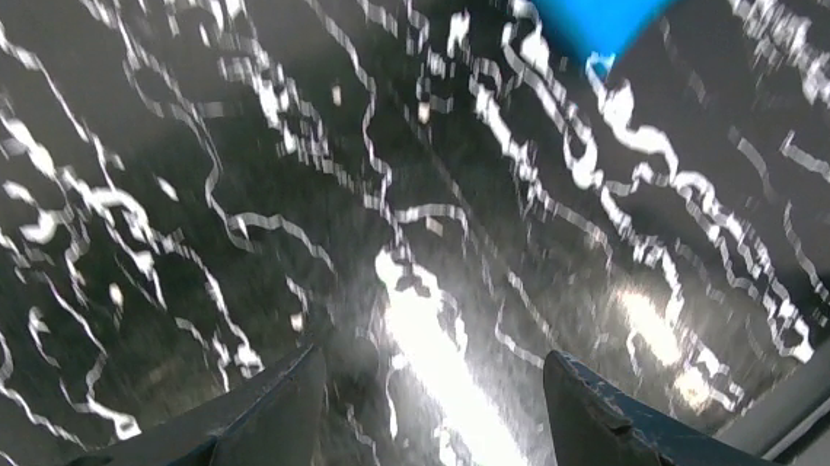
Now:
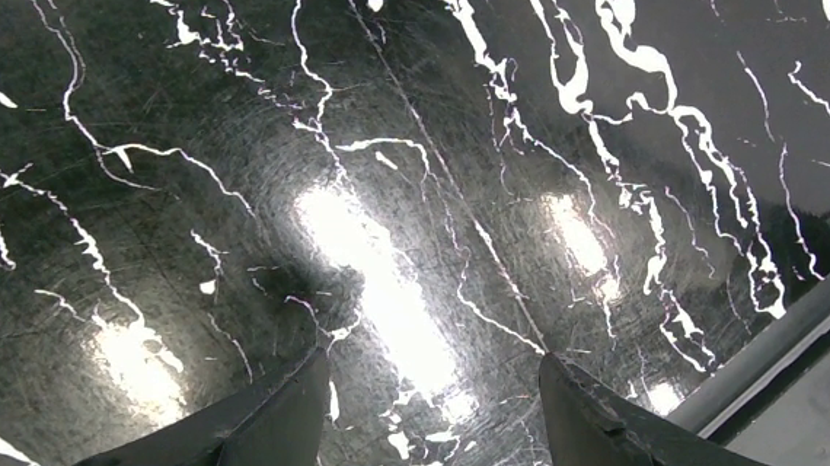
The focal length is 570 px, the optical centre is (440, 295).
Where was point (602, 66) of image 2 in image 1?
[608, 145]
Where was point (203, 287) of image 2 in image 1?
[293, 321]
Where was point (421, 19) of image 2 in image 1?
[459, 122]
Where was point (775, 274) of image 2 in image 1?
[795, 319]
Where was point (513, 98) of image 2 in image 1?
[534, 175]
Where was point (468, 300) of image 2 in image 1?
[504, 335]
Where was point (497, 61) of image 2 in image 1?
[519, 148]
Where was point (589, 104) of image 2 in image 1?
[599, 176]
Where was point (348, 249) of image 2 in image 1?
[405, 293]
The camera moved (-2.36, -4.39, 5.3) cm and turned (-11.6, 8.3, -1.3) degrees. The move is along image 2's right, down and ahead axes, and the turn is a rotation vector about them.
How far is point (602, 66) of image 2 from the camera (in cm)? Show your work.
Same point in image 1: (608, 145)
Lens distortion: small
Corrected for the turn = (608, 145) rotated by (11.6, -8.3, 1.3) degrees = (535, 23)
Parallax in x = 535 - 602 = -67 px
Pixels from centre = 535 - 440 = 95 px
Depth = (focal length · move right - pixels from centre · move ahead) / parallax = (570 · (-2.36) - 95 · 5.3) / (-67) = (-1345.2 - 503.5) / (-67) = -1848.7 / (-67) = 27.6 cm
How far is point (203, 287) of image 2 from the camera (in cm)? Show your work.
Same point in image 1: (293, 321)
Lens distortion: small
Corrected for the turn = (293, 321) rotated by (11.6, -8.3, 1.3) degrees = (199, 198)
Parallax in y = 198 - 287 = -89 px
Pixels from centre = 198 - 295 = -97 px
Depth = (focal length · move down - pixels from centre · move ahead) / parallax = (570 · (-4.39) - (-97) · 5.3) / (-89) = (-2502.3 - (-514.1)) / (-89) = -1988.2 / (-89) = 22.3 cm
